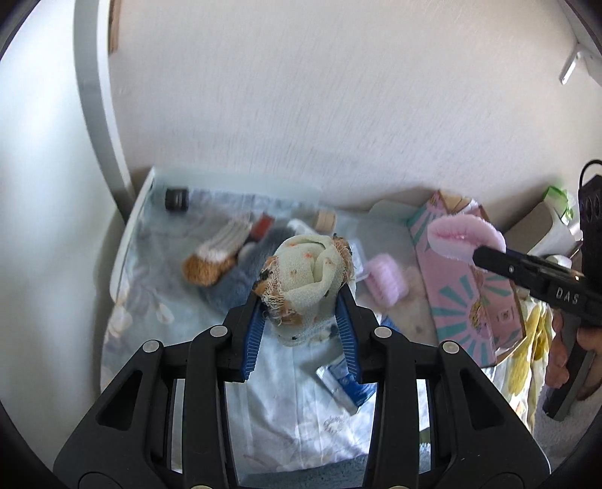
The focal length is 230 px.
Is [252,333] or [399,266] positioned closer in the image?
[252,333]

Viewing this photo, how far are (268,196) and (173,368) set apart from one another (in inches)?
10.97

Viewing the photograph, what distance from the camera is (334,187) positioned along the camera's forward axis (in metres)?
0.324

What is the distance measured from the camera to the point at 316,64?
0.175 meters

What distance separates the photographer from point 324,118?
0.231 metres

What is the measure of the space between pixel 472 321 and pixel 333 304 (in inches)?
10.85

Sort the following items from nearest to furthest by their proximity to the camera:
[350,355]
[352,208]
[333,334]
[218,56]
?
[350,355]
[218,56]
[333,334]
[352,208]

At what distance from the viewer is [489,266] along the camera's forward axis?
15.1 centimetres

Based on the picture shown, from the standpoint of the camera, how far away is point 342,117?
0.230m

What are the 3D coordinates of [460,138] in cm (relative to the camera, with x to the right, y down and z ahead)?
(23.9, -15.2, 26.5)

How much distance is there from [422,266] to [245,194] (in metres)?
0.305

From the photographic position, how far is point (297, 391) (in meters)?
0.202

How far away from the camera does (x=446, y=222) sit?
0.606ft

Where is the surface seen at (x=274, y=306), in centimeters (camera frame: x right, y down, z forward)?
(-1.3, 3.2, 10.7)

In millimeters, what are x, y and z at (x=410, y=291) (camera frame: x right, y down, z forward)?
(162, 78, 314)

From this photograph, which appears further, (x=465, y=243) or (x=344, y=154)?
(x=344, y=154)

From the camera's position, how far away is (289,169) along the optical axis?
29.3 cm

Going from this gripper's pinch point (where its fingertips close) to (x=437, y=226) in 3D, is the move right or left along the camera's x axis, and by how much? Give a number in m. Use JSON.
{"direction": "right", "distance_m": 0.128}

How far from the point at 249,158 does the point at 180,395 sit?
0.286 meters

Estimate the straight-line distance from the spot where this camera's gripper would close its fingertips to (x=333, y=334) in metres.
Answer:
0.143

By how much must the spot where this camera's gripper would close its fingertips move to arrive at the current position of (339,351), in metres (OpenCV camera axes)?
(0.043, 0.093, 0.109)

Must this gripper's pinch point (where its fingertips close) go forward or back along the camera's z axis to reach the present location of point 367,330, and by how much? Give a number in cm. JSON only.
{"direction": "back", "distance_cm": 5.0}

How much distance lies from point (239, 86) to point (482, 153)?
15.20 inches

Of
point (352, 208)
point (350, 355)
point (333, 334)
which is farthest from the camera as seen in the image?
point (352, 208)

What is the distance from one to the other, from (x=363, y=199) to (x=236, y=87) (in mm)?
252

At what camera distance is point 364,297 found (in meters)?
0.284

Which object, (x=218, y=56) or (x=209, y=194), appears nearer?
(x=218, y=56)
